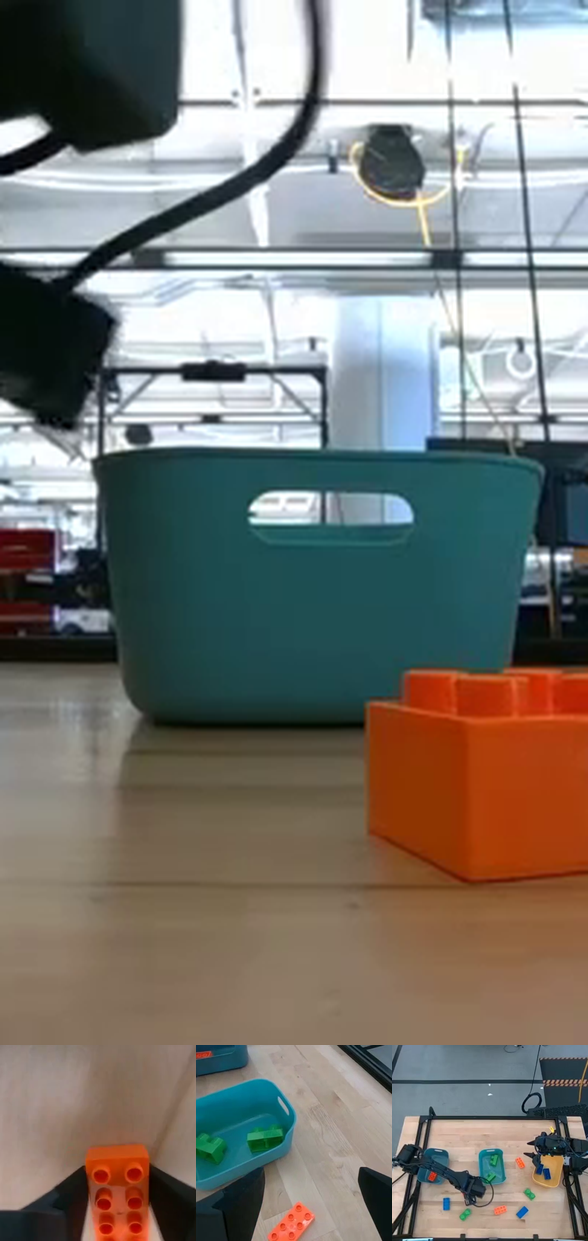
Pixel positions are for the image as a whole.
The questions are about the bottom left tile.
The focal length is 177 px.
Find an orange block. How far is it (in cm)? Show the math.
Position in the image: (116, 1192)
Edges: (89, 1192), (148, 1192)
Span in the image = 148 - 89 = 59 px
True span ≈ 3.1 cm
Distance from the camera = focal length · true span / span in the image = 177 · 3.1 / 59 = 9.3 cm
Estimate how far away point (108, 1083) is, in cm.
9.3
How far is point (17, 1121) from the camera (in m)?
0.103
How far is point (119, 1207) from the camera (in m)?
0.096
